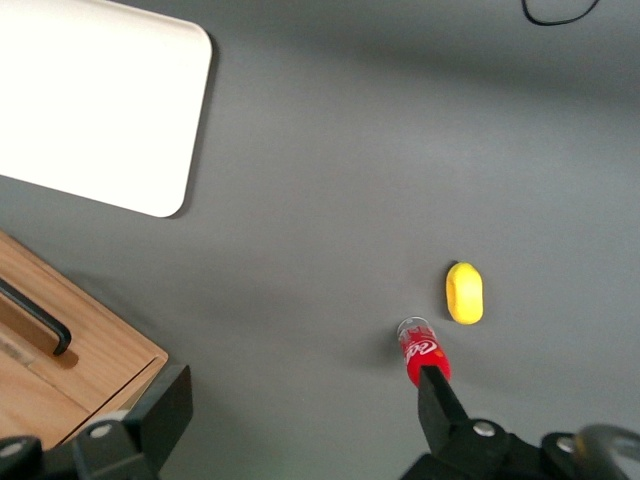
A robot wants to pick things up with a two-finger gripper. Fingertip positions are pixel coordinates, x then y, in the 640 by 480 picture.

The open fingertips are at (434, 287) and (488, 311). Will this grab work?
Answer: Yes

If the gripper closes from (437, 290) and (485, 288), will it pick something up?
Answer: Yes

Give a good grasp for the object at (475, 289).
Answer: [[439, 292], [483, 289]]

